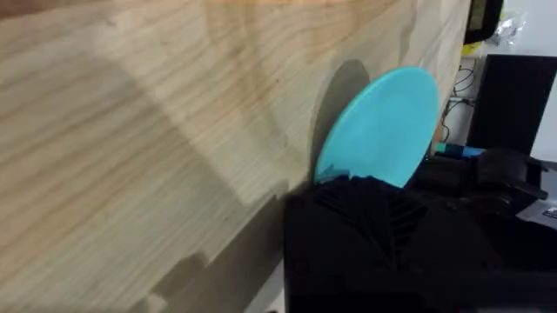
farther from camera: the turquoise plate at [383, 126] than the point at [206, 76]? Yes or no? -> yes
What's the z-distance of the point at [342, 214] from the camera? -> 16 centimeters, roughly.
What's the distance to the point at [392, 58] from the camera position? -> Estimated at 28 centimeters.
